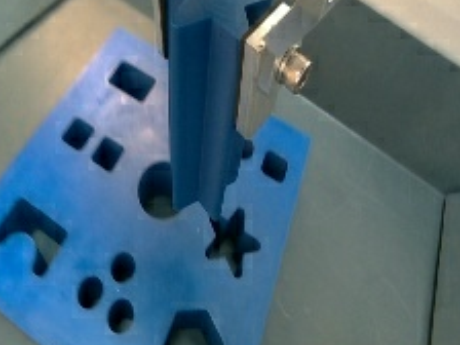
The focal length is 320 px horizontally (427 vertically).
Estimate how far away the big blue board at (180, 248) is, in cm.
24.9
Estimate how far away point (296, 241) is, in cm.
32.3
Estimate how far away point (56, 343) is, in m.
0.22
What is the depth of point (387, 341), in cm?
28.9
